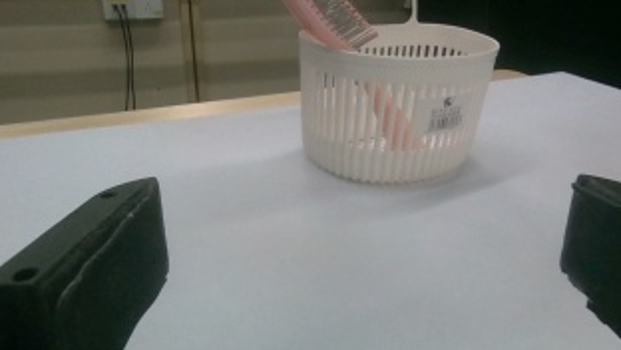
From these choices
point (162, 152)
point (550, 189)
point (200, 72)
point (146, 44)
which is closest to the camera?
point (550, 189)

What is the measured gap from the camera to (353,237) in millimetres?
273

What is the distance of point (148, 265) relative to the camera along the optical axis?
8.3cm

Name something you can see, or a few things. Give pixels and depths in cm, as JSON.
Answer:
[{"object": "basket", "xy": [399, 102], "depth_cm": 29.1}]

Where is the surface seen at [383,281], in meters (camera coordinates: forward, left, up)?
(0.239, -0.040, -0.059)

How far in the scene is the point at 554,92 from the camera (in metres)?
0.56

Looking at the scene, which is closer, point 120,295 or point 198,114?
point 120,295

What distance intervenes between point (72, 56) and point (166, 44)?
0.909 ft

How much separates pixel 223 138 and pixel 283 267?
183 mm

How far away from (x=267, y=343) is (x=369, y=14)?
1706mm

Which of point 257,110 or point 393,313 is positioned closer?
point 393,313

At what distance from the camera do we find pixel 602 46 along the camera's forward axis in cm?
119.1

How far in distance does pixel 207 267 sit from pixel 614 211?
206 mm

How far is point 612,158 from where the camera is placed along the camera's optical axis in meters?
0.39

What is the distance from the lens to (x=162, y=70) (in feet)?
4.72

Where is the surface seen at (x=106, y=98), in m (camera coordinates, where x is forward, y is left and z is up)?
(1.401, 0.661, 0.249)

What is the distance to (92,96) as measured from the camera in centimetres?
137.9

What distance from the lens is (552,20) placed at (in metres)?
1.34
